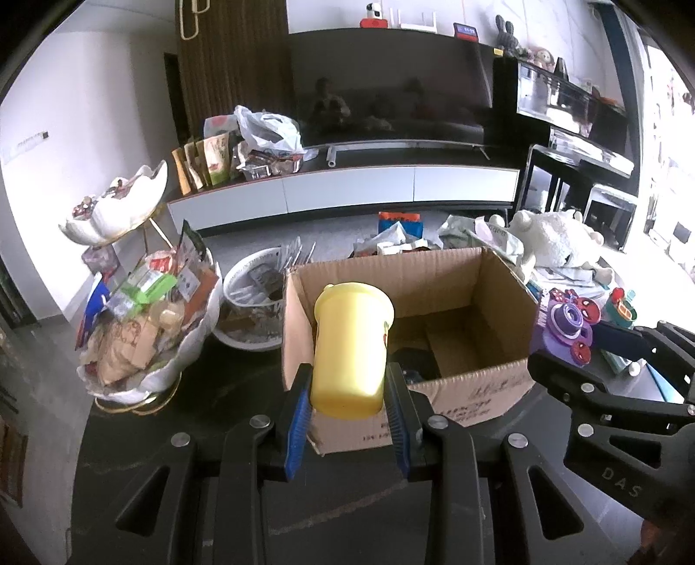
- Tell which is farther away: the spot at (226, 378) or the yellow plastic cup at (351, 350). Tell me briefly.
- The spot at (226, 378) is further away.
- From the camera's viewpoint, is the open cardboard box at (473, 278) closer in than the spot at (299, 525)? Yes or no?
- no
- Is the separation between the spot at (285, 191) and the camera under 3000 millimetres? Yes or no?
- yes
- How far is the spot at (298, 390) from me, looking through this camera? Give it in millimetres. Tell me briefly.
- Depth: 95 millimetres.
